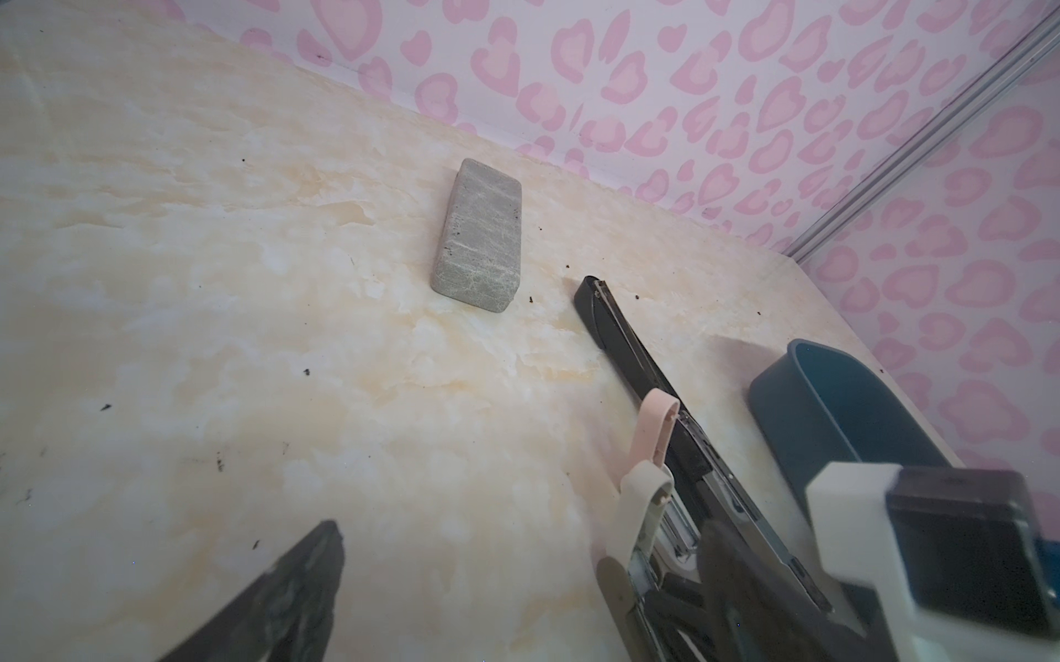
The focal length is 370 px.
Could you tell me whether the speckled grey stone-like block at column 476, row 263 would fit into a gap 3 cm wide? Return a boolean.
False
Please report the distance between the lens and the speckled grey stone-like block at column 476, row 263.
Around 0.284 m.
